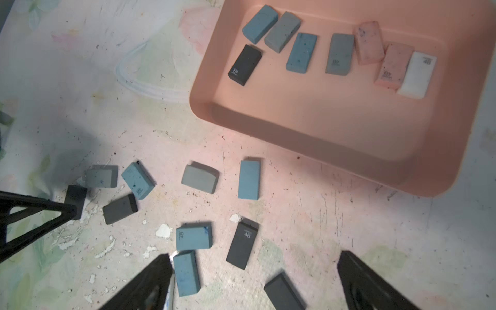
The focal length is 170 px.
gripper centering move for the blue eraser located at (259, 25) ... Right 0.4 in, then up 5.3 in.
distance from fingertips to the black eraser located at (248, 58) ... 8.7 in.
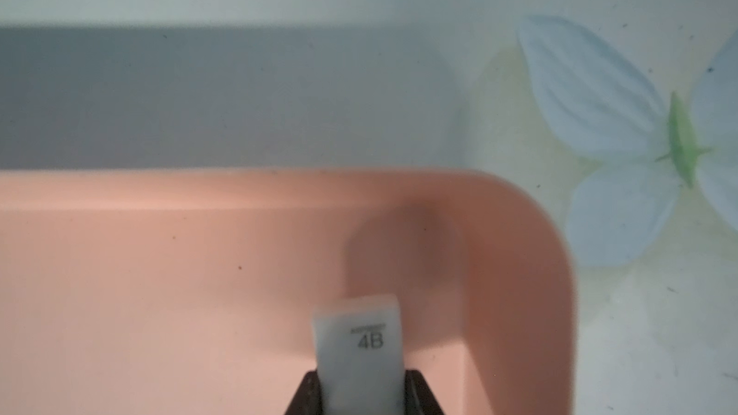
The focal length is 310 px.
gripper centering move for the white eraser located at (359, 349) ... Right 0.0 in, then up 0.7 in.
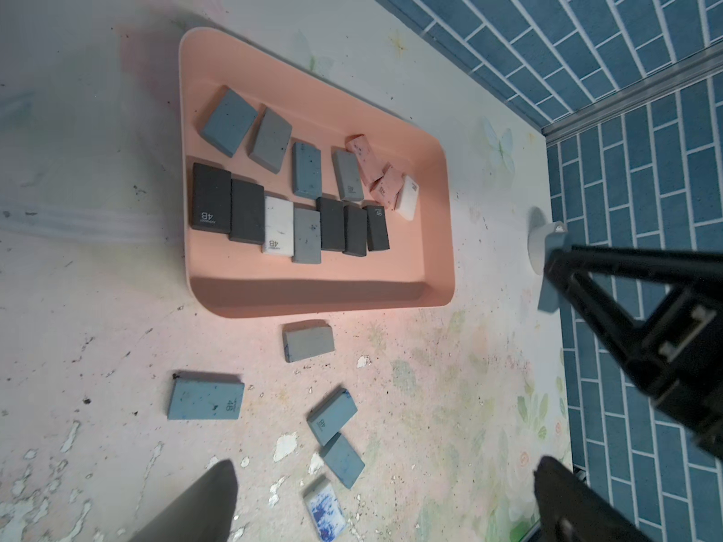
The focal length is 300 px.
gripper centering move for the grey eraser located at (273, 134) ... Left 3.7 in, then up 3.2 in.
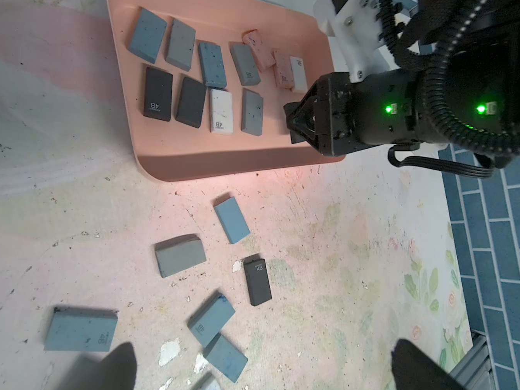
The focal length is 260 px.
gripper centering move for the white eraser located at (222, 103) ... Left 1.8 in, then up 1.7 in.
